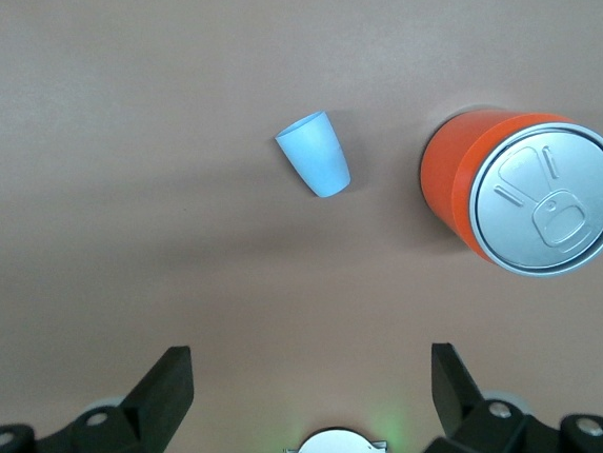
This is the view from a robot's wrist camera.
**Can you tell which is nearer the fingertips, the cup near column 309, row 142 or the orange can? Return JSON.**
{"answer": "orange can"}

